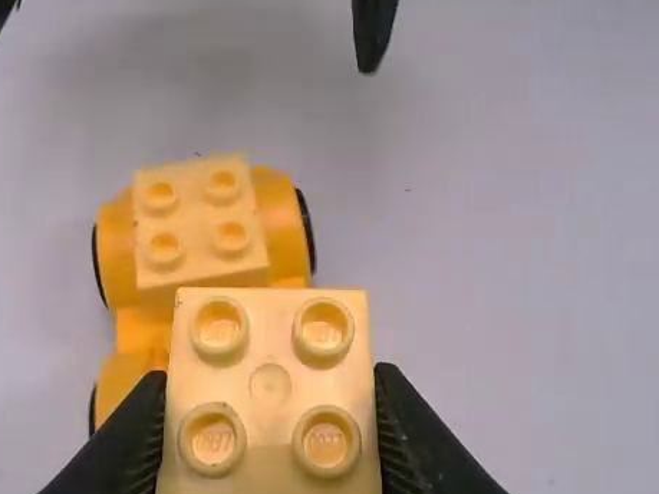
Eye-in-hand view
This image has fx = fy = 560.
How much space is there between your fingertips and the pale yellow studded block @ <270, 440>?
~1.5 cm
